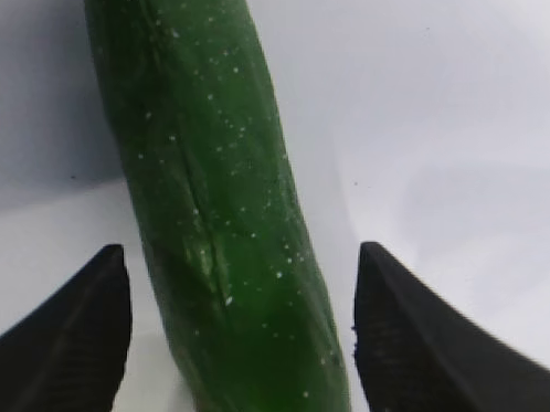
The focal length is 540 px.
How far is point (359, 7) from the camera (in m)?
0.185
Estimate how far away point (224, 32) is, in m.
0.123
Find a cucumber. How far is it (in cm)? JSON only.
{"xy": [207, 197], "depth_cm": 11.5}
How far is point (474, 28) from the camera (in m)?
0.193
